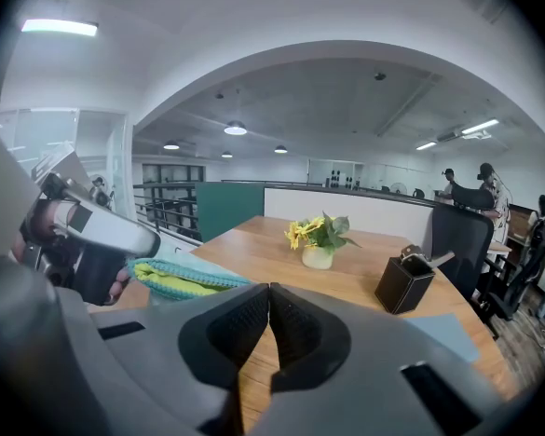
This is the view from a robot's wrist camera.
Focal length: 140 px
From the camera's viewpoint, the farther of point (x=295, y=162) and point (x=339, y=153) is point (x=295, y=162).
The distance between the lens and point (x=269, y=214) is 3.2 feet.
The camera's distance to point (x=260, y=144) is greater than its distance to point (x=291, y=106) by 6.1 feet.
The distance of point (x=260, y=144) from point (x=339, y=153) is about 9.8 feet.
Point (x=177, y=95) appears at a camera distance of 3.9 feet.
